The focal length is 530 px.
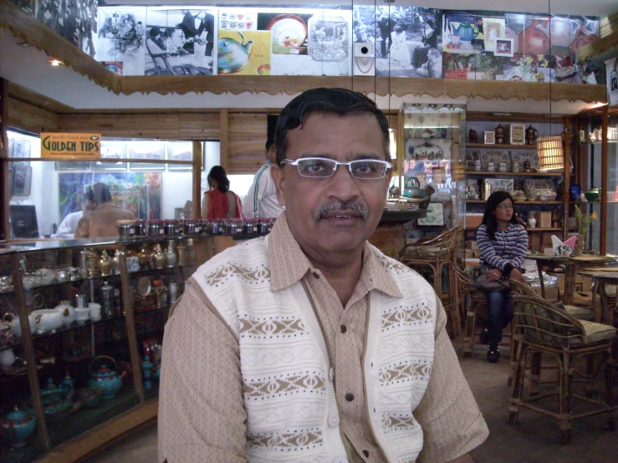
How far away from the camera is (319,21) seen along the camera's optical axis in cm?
781

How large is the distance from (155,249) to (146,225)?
0.59ft

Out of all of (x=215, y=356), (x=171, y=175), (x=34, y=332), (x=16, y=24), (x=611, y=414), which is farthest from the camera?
(x=171, y=175)

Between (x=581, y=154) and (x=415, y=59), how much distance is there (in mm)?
3286

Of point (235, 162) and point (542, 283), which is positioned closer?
point (542, 283)

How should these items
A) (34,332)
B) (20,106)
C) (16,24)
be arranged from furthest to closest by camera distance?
(20,106) → (16,24) → (34,332)

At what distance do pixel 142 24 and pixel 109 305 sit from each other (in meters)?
5.73

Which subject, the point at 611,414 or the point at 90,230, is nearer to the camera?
the point at 611,414

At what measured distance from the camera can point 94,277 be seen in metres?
3.17

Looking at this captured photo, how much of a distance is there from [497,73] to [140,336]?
6.57m

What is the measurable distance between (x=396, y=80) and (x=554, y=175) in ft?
10.9

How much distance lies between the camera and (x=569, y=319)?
124 inches

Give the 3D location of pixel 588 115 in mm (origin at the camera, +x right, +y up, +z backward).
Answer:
(4454, 1847, -8430)

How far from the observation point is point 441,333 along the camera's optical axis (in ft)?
4.43

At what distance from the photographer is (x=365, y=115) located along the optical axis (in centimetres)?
127

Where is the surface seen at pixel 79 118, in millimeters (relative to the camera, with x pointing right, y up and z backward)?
(-3712, 1836, -8562)

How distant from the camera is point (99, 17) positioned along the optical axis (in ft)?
24.8

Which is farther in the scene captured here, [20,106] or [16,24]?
[20,106]

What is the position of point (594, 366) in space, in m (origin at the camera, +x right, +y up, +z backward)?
(2.26, -1.07, -4.19)

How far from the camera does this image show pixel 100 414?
302 centimetres

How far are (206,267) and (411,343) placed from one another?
52 cm

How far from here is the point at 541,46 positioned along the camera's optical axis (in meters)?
7.97

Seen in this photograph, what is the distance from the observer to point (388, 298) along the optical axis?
4.31ft
